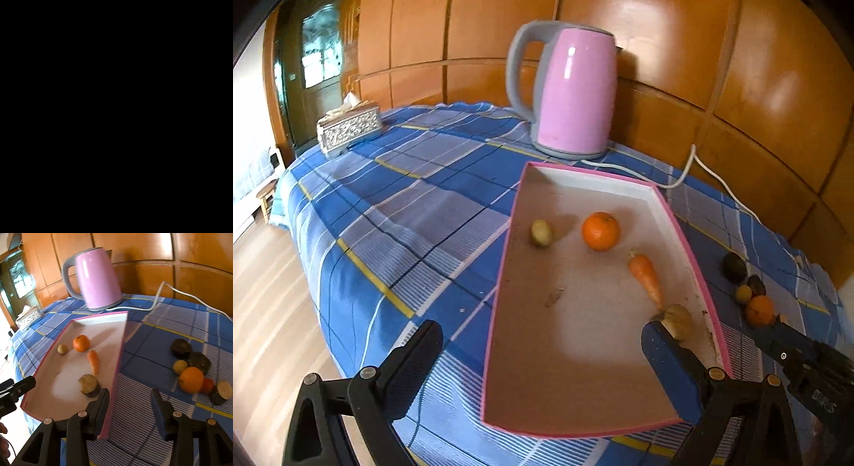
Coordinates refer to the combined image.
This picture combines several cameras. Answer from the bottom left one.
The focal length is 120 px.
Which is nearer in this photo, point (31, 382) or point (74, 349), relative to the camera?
point (31, 382)

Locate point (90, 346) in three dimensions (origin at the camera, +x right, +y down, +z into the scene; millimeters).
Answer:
(-60, -8, 276)

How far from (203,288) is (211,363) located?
30.2 cm

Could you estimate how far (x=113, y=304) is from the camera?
0.41 meters

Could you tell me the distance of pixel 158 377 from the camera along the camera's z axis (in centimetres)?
18.6

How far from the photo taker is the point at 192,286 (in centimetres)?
32.7

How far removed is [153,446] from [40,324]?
0.69 meters

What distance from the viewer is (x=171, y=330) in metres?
0.27

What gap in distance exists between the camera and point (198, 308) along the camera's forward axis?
12.12 inches

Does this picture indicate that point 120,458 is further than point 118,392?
No

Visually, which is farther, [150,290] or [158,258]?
[150,290]

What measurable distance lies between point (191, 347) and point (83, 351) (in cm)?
22.4

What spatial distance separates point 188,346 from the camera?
197 mm

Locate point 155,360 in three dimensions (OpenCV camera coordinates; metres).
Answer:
(0.072, 0.019, 0.214)

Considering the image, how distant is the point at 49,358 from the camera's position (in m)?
0.26

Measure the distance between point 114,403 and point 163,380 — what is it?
0.09 meters

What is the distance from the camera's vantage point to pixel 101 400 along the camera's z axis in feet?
0.29

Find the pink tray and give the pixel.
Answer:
[121,340]
